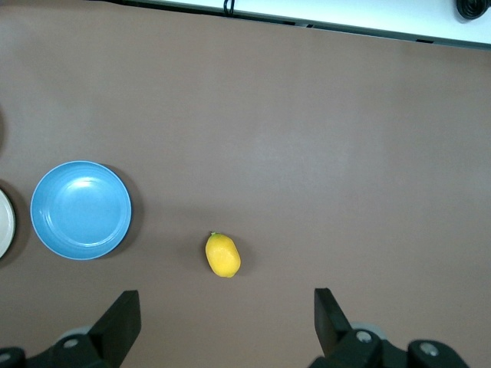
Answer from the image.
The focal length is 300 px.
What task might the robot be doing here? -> Possibly putting the lemon on a plate
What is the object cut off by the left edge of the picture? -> It is a white, round object that looks like a plate.
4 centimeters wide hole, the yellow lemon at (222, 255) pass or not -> no
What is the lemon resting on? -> A plain brownish tabletop
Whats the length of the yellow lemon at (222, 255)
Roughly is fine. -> about 10 centimeters
